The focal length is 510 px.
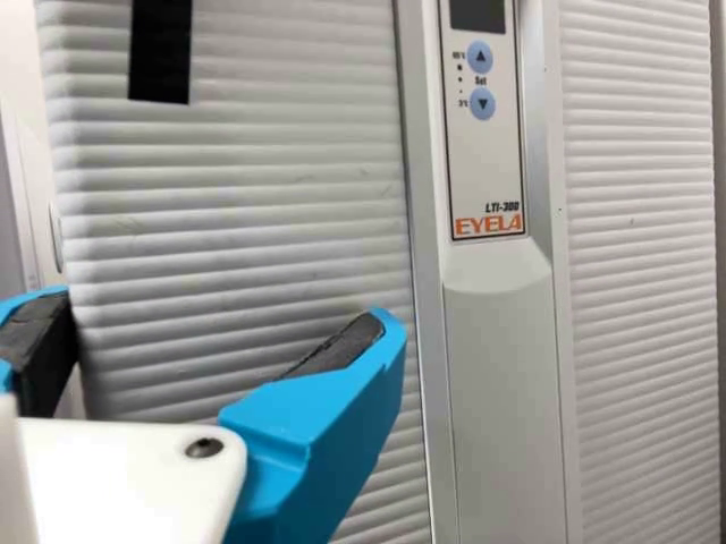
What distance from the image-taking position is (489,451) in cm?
21.0

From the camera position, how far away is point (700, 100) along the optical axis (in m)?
0.25

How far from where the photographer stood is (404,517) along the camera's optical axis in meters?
0.20

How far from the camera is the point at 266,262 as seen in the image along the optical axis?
0.17 meters

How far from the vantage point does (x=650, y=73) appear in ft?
0.77

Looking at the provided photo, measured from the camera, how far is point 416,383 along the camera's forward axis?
0.20m

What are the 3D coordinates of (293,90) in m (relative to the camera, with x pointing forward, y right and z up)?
(0.178, -0.024, 0.063)

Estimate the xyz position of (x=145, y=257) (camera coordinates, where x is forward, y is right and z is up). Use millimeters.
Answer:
(160, -68, 4)

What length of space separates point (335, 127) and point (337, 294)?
60mm

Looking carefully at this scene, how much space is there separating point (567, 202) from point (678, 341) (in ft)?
0.31

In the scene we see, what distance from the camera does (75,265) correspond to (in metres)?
0.16

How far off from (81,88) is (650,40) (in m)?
0.24

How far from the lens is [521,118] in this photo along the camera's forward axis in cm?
21.3

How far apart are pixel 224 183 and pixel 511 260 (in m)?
0.12

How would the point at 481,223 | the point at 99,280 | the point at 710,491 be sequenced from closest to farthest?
1. the point at 99,280
2. the point at 481,223
3. the point at 710,491

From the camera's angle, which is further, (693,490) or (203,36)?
(693,490)

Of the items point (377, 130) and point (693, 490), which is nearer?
point (377, 130)

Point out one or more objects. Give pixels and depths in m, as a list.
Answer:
- ribbed door (262, 217): 0.174 m
- control panel (484, 147): 0.207 m
